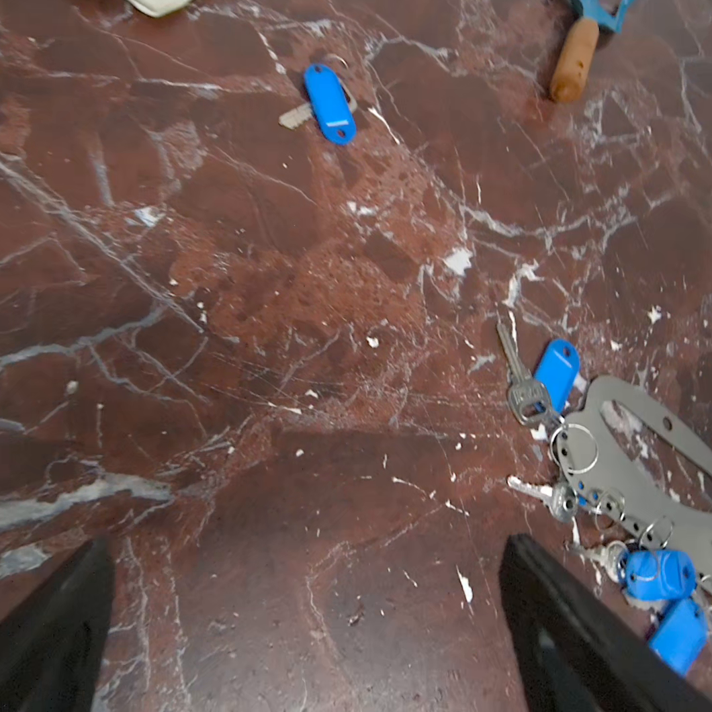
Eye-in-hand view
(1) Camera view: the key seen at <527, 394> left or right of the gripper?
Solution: right
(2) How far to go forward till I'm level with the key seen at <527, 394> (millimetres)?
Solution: 143 millimetres
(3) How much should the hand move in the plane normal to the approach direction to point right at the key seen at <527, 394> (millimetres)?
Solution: 123 millimetres to the right, 67 millimetres down
